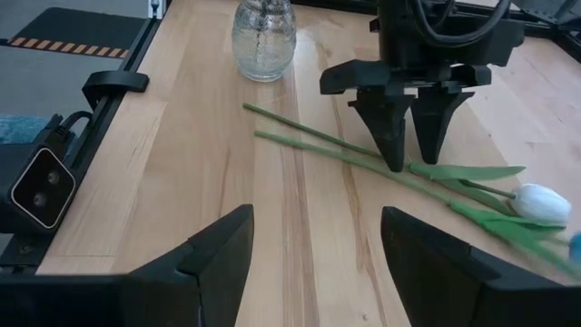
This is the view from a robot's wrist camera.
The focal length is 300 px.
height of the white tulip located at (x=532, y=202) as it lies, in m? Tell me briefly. The white tulip located at (x=532, y=202) stands 0.028 meters high.
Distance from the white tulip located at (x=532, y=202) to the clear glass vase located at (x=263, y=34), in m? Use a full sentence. As the crow flies, the clear glass vase located at (x=263, y=34) to the white tulip located at (x=532, y=202) is 0.304 meters.
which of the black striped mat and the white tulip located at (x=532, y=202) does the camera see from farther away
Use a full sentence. Of the black striped mat and the white tulip located at (x=532, y=202), the camera is farther from the black striped mat.
